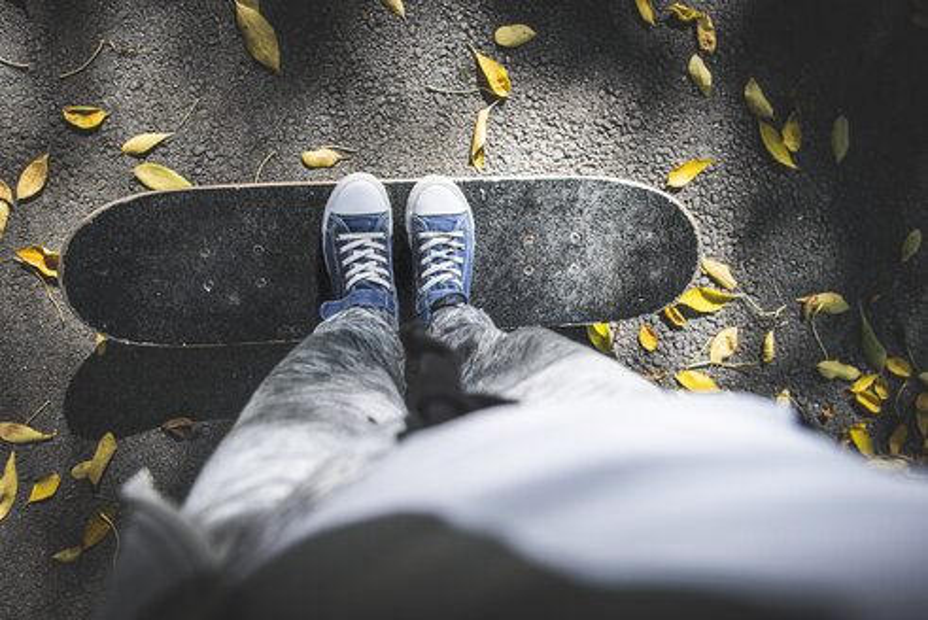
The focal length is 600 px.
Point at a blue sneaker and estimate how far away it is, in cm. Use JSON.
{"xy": [439, 244], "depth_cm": 74.1}
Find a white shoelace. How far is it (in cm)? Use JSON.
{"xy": [441, 259], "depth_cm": 75.0}
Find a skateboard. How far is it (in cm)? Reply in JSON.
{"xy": [288, 278], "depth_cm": 73.9}
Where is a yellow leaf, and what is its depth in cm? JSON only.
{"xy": [872, 344], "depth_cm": 80.3}
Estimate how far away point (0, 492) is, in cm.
73.9
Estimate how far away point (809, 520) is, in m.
0.307
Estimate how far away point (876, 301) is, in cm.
80.7
